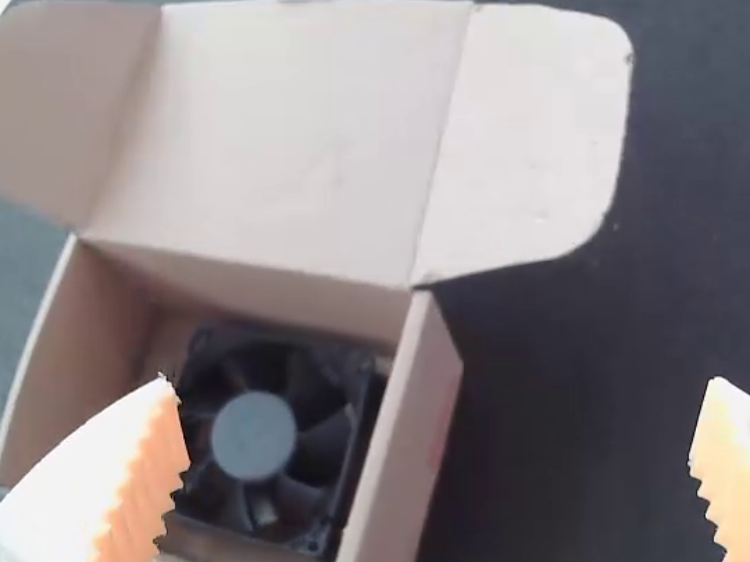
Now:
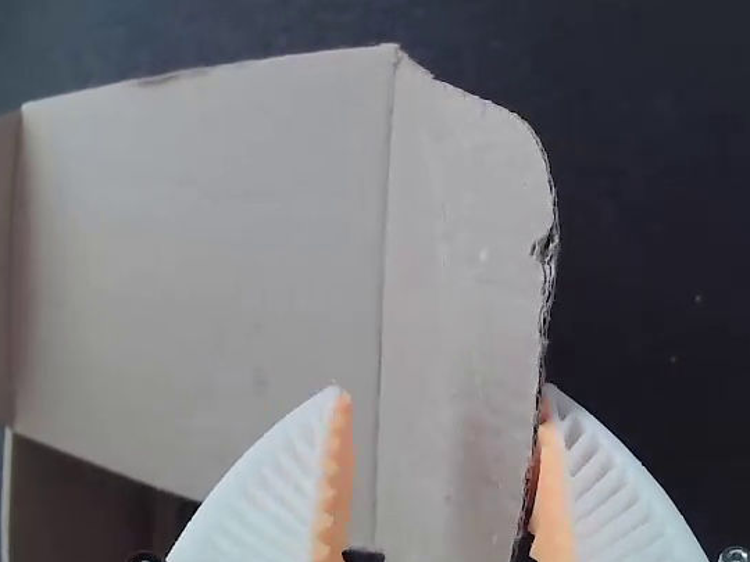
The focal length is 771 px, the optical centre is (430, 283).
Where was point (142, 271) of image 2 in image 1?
[253, 116]
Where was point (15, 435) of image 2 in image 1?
[80, 239]
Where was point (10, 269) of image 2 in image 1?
[118, 117]
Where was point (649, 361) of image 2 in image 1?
[574, 272]
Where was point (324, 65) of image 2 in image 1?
[419, 10]
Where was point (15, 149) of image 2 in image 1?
[149, 33]
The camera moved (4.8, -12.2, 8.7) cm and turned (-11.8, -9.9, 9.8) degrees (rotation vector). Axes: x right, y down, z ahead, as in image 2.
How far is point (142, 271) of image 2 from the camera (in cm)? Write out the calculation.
Match in image 1: (253, 116)
Lens distortion: too large to triangulate
Depth ≈ 21.6 cm
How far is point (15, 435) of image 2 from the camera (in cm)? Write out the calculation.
Match in image 1: (80, 239)
Lens distortion: too large to triangulate
Depth ≈ 25.0 cm
